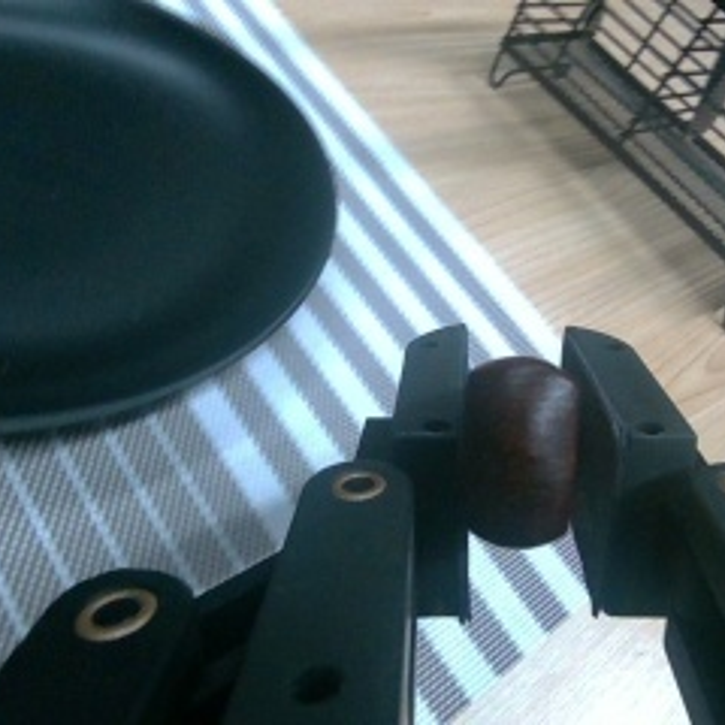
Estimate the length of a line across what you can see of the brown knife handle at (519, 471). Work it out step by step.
Physical size ≈ 2.6 cm
Opposite edges: (519, 357), (519, 548)
Size in the image = 548 - 357 = 191 px
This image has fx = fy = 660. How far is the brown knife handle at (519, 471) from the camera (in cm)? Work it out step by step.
Depth = focal length · physical size / size in the image = 660 · 2.6 / 191 = 9.0 cm
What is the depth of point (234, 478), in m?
0.200
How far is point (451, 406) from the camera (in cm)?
8.6
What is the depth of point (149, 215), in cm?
23.5
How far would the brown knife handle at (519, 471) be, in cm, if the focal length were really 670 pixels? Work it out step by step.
Depth = focal length · physical size / size in the image = 670 · 2.6 / 191 = 9.1 cm
